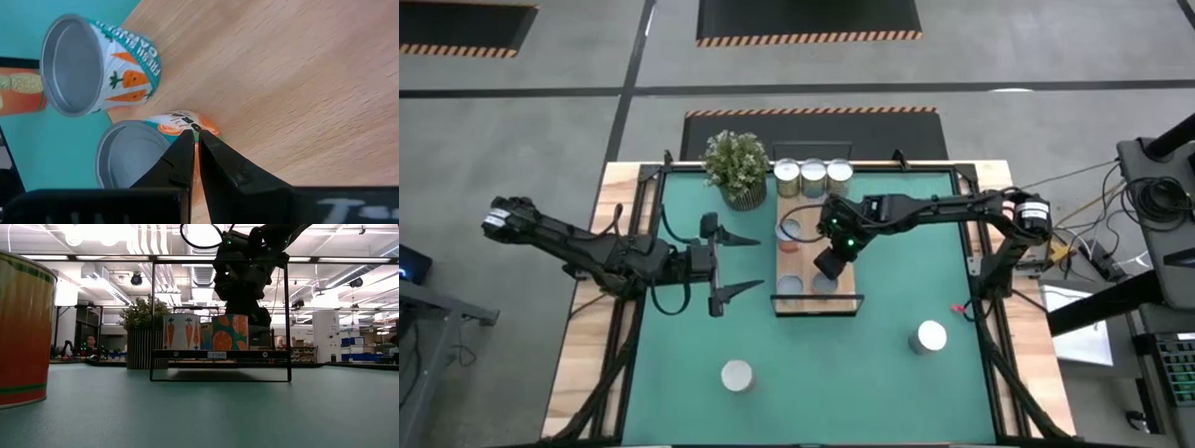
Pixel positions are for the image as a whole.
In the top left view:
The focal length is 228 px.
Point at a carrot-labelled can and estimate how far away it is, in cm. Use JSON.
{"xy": [89, 63], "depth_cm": 14.1}
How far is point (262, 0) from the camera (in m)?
0.139
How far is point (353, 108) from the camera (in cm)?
12.1
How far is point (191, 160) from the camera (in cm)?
7.4
